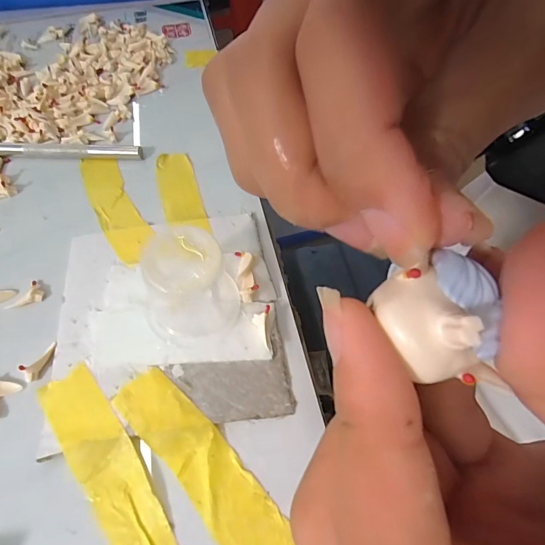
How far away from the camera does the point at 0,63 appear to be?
22.7cm

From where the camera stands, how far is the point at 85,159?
19.4cm

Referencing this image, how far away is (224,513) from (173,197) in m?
0.136

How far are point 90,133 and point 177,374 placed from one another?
0.159 meters

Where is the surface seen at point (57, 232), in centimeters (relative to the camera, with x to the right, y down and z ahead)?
(-10.9, -2.1, 17.1)

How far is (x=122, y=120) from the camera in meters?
0.212

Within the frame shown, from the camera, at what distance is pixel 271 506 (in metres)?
0.124

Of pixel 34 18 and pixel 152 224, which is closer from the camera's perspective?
pixel 152 224

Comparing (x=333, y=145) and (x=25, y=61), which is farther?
(x=25, y=61)

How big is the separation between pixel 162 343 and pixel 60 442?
0.047m

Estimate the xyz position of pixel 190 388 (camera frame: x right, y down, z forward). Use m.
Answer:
(-0.031, 0.042, 0.136)

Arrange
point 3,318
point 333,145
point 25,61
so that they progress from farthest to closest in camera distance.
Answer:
point 25,61, point 3,318, point 333,145

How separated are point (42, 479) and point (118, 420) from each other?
0.030m

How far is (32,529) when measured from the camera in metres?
0.115

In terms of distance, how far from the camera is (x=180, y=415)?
131 millimetres

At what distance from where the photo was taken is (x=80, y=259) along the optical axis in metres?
0.162

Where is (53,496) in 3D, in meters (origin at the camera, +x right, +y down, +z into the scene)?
(-0.072, 0.073, 0.119)

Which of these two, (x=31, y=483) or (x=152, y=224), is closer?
(x=31, y=483)

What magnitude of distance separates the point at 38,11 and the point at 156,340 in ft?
1.090

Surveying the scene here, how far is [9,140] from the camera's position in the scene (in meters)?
0.196

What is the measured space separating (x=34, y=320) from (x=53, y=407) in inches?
1.59

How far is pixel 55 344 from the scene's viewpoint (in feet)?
0.465

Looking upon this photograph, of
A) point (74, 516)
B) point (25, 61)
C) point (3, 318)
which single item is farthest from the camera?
point (25, 61)
